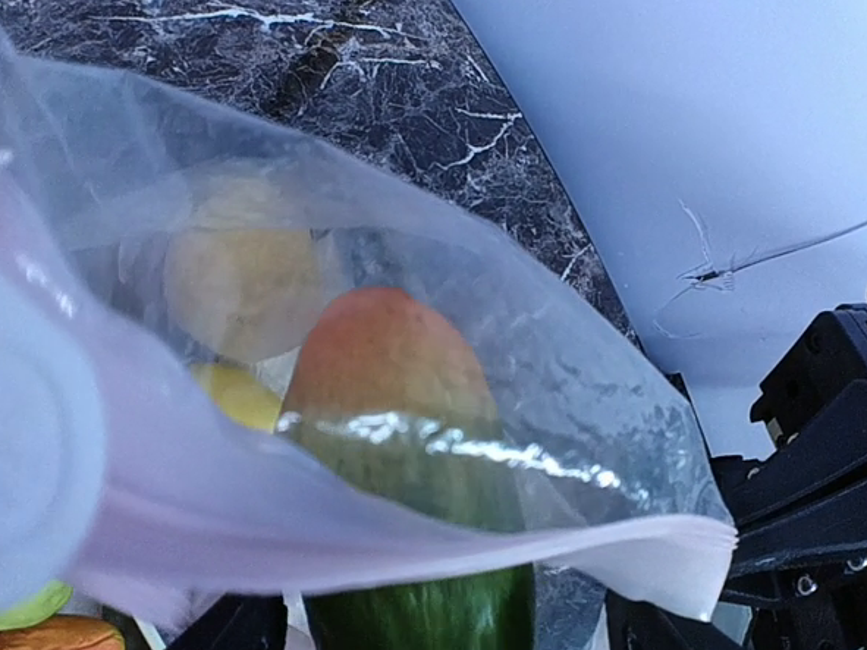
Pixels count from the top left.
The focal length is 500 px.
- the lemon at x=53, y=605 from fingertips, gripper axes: Left by 13.9 cm, then down by 5.4 cm, then forward by 0.9 cm
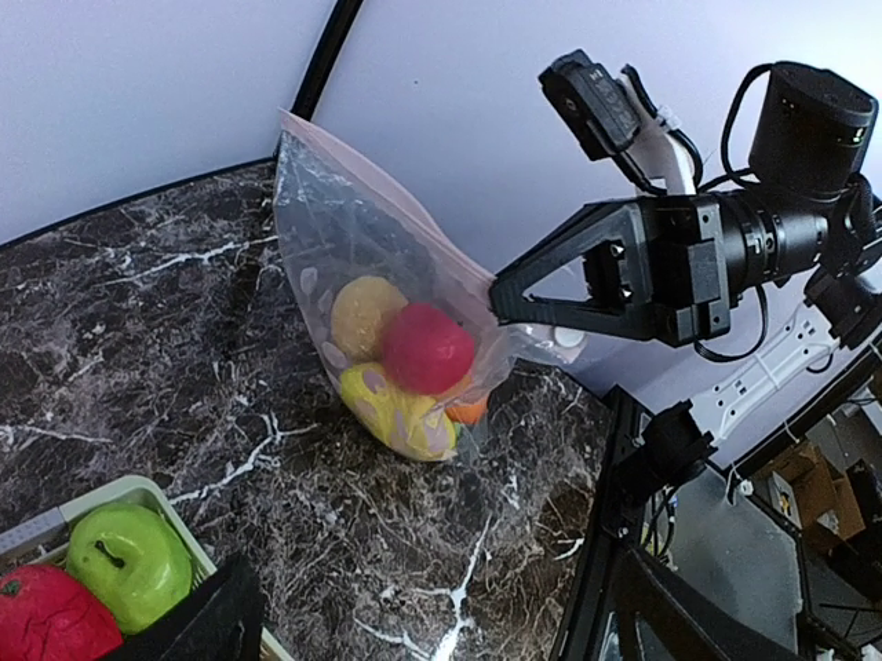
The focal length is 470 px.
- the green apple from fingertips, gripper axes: Left by 16.5 cm, then down by 10.2 cm, then forward by 7.0 cm
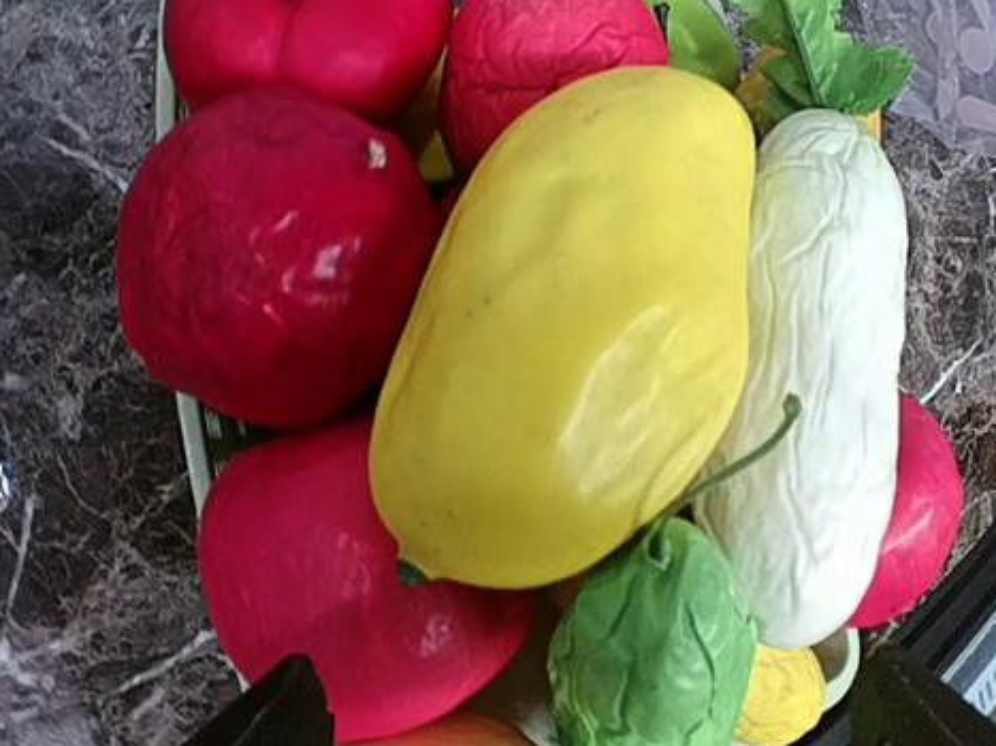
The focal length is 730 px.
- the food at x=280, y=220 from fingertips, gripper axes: Left by 5.4 cm, then up by 5.2 cm, then forward by 5.3 cm
